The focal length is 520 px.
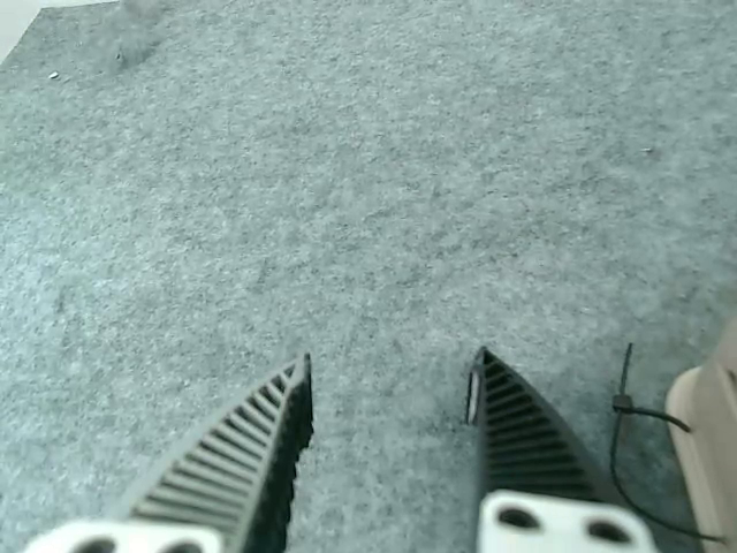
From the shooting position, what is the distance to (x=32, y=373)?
242mm

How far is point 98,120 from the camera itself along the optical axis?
34.4cm

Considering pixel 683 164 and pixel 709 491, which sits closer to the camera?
pixel 709 491

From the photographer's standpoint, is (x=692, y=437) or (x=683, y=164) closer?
(x=692, y=437)

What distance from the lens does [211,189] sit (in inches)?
11.17

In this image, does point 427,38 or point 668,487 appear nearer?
point 668,487

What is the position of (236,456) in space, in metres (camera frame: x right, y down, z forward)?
(-0.023, 0.032, 0.092)

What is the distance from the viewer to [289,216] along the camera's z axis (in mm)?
261

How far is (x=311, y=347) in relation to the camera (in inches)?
8.56

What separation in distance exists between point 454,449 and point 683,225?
0.131 metres

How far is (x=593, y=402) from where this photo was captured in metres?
0.182

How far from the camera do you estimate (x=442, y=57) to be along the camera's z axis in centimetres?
30.3

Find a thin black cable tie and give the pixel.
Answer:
[628, 403]

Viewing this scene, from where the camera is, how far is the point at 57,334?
252 mm

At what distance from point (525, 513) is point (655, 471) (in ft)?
0.386

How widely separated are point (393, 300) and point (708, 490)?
0.409ft

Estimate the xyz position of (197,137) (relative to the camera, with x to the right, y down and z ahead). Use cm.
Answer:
(-10.0, -8.2, 31.1)

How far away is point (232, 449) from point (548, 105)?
9.35 inches
